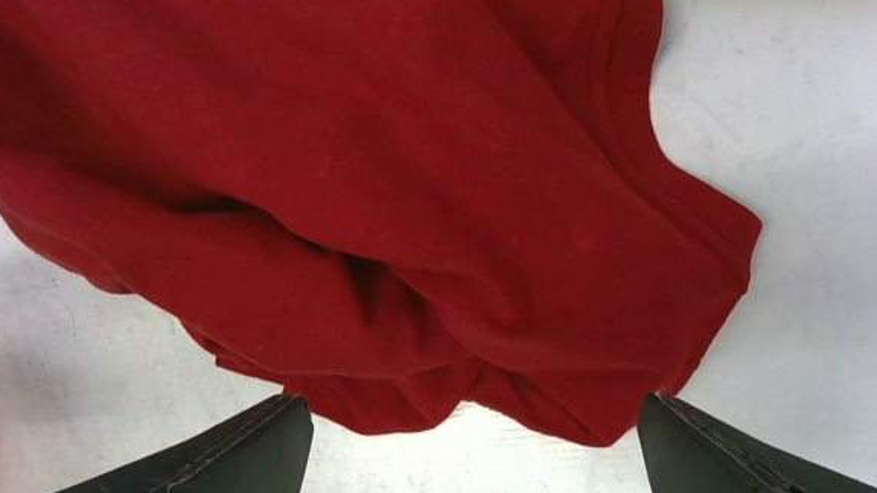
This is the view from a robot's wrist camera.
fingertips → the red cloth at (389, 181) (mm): 93
